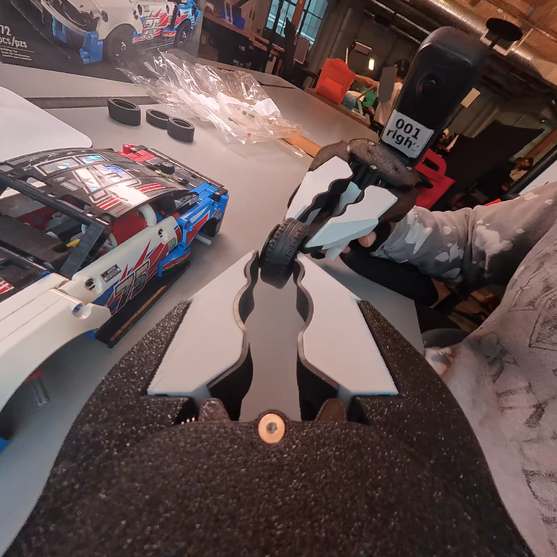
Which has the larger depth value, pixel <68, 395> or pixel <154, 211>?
pixel <154, 211>

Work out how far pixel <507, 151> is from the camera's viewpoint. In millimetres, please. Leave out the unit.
942

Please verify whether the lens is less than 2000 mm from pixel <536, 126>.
nope

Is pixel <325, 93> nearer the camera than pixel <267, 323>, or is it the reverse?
pixel <267, 323>

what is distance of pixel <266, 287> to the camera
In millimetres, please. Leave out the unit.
252

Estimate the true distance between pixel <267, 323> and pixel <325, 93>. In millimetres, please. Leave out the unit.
2859

